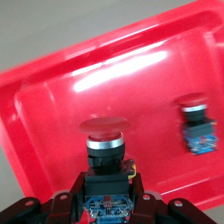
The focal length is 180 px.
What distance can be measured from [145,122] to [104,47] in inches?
4.55

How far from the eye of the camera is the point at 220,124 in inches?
9.90

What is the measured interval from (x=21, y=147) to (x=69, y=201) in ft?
0.56

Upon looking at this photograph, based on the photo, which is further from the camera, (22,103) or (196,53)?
(22,103)

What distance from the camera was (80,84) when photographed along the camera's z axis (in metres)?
0.25

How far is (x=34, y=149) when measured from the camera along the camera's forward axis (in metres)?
0.27

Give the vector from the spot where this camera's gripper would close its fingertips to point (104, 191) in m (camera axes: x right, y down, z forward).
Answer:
(-0.003, -0.007, -0.036)

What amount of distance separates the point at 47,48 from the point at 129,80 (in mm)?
121

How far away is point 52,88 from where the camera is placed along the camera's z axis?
257 mm

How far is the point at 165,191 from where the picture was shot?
0.875 ft

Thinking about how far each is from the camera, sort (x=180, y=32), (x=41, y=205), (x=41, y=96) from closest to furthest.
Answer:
(x=41, y=205)
(x=180, y=32)
(x=41, y=96)

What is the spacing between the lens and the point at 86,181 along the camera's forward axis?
130mm

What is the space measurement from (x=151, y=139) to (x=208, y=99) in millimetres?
99

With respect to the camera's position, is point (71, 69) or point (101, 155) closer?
point (101, 155)

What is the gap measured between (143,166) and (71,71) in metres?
0.17

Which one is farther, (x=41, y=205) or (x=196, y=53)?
(x=196, y=53)

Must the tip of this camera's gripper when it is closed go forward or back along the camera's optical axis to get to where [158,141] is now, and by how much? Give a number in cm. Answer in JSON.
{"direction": "forward", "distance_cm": 9.5}

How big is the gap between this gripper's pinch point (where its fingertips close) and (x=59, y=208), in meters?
0.07

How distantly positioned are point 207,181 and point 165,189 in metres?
0.06

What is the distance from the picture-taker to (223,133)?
253 millimetres

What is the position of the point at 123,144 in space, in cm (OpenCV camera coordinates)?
(0.8, 2.4, 13.3)

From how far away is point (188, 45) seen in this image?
24.0cm

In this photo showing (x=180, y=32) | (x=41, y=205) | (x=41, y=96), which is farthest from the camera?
(x=41, y=96)

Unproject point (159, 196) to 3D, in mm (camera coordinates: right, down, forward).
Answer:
(35, 62, 130)

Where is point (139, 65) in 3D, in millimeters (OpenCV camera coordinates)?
(38, -64, 247)

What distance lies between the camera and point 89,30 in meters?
0.25

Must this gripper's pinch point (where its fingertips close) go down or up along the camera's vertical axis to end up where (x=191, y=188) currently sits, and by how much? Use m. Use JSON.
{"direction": "down", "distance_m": 0.049}
